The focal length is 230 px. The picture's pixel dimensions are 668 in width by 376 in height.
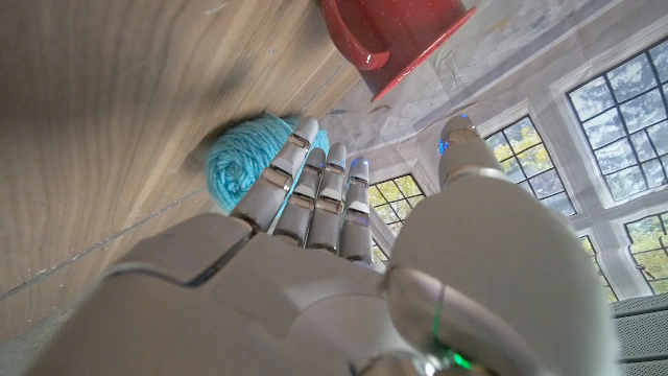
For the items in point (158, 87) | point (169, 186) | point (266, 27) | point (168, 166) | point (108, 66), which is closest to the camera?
point (108, 66)

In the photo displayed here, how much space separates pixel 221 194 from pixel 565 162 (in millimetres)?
693

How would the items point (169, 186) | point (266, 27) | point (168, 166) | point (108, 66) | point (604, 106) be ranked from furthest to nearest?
point (604, 106), point (169, 186), point (168, 166), point (266, 27), point (108, 66)

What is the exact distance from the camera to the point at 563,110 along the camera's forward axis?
0.482 meters

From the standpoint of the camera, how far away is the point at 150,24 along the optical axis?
0.098 metres

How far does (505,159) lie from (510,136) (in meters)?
0.051

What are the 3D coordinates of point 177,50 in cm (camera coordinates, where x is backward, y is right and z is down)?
(-11.9, -8.2, -6.9)

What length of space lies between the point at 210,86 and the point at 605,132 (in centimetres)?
71.3

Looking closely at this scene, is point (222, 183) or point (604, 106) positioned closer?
point (222, 183)

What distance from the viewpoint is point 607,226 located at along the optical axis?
1.823 ft

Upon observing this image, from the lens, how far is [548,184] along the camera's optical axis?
550mm

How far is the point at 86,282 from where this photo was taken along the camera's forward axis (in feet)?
1.101

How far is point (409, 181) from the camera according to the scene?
2.168ft

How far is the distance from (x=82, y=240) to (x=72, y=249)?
1.2cm

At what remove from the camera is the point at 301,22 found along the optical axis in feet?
0.588

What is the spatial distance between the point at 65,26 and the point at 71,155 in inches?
3.06

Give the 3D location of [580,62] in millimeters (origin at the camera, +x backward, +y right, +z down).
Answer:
(-445, 466, -238)

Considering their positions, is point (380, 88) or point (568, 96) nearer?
point (380, 88)

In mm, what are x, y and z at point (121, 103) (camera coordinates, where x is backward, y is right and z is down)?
(-121, -114, -45)

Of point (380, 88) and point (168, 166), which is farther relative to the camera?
point (168, 166)

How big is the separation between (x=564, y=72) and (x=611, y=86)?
82mm

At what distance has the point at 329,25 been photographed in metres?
0.139

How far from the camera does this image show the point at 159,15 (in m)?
0.097
